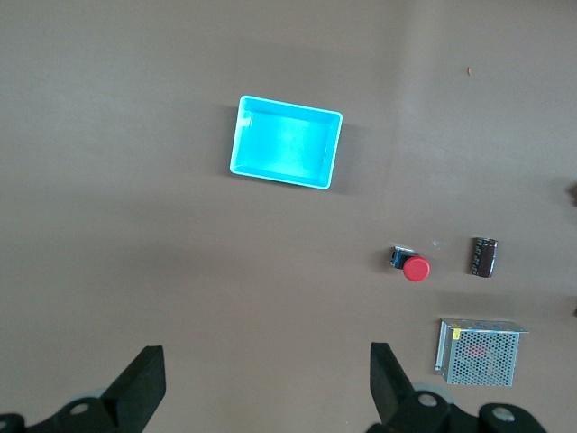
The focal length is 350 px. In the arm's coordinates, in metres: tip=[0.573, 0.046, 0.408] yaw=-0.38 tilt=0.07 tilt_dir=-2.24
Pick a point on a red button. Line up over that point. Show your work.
Red button: pixel (417, 268)
Where the gripper would land: (290, 218)
Offset right in the picture ≈ 0.186 m
Offset up in the picture ≈ -0.066 m
Picture right, in the arm's axes = (cos(yaw), sin(yaw)) = (cos(-0.38), sin(-0.38)) = (0.929, -0.371)
Picture up, in the arm's axes = (-sin(yaw), cos(yaw)) = (0.371, 0.929)
Move = offset right * picture right + offset up * picture up = 0.186 * (0.929, -0.371) + (-0.066) * (0.371, 0.929) = (0.148, -0.130) m
Target = tip + move = (0.573, 0.046) + (0.148, -0.130) = (0.721, -0.084) m
Distance to move = sqrt(0.148^2 + (-0.130)^2) = 0.197 m
Lined up to begin with (within 0.02 m)? 0.197 >= 0.02, so no
